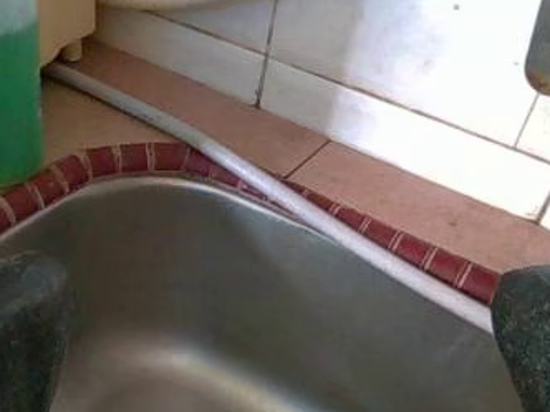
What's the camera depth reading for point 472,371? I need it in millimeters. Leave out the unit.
350

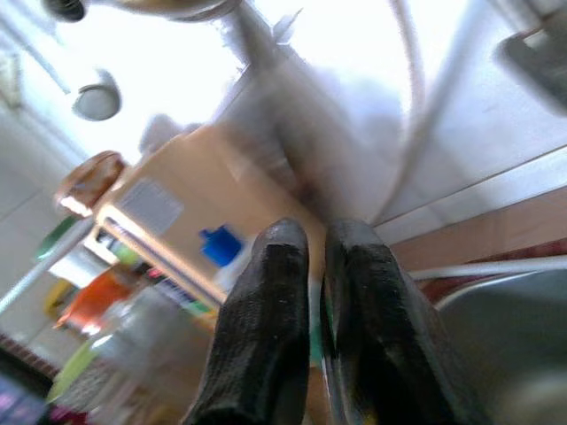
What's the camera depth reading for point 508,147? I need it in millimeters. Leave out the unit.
316

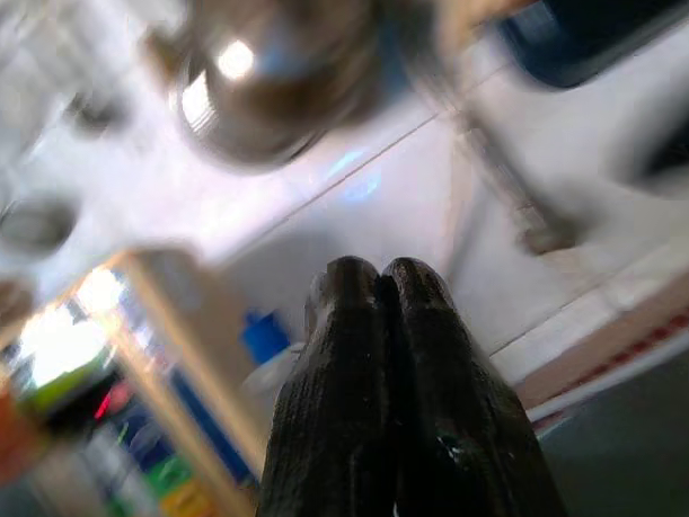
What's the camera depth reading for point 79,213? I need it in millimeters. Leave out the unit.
523

